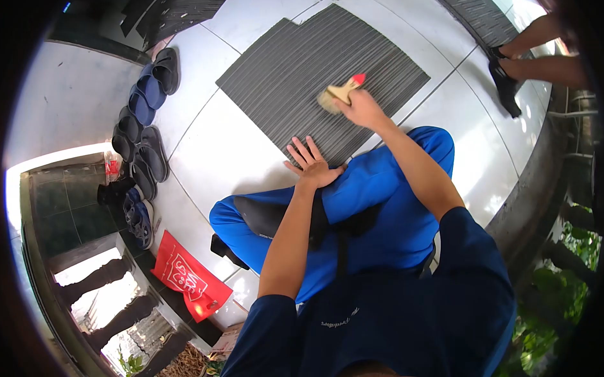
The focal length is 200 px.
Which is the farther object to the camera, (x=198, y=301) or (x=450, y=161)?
(x=198, y=301)

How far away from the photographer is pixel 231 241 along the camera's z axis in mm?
501

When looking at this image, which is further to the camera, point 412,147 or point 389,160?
point 389,160

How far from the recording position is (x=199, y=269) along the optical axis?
0.696 metres

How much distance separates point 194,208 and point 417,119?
799 mm

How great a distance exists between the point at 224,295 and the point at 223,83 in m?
0.820

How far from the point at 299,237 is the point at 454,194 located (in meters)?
0.311

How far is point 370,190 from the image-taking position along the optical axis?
1.360 feet

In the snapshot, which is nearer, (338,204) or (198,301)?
(338,204)

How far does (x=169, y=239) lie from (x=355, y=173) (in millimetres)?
818

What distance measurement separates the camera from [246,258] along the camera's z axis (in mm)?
508

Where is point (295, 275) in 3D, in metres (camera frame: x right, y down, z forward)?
(-0.013, 0.150, 0.316)

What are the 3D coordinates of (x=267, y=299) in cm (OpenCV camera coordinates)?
(-5.7, 17.9, 27.7)

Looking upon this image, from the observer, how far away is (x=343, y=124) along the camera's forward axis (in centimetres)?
51.4

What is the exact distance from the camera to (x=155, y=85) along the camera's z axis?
0.589 m

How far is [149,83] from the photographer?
0.596m

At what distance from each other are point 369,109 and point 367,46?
27.9 centimetres

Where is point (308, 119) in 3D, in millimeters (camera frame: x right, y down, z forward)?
(17, -193, 531)

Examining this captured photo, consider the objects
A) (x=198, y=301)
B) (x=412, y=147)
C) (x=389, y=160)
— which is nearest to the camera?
(x=412, y=147)

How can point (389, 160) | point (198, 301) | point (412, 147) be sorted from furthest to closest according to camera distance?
point (198, 301) → point (389, 160) → point (412, 147)

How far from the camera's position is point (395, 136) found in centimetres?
37.1

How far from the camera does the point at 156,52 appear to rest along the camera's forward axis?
0.608 meters

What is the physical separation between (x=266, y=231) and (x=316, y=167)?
0.200 m
